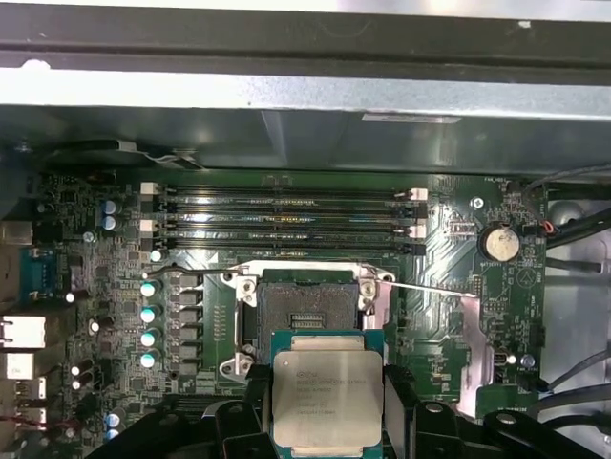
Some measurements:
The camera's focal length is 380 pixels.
**Is the cpu near (327, 395) farther from the camera than the open socket near (303, 310)?**
Nope

**depth from camera for the spot at (193, 335)
[cm] Digits only.**
22.0

**What's the camera depth reading for the spot at (569, 121)? [cm] Digits only.**
7.8

**How far is the cpu near (327, 395) from the open socket near (303, 310)? [cm] Digits only.**
8.4

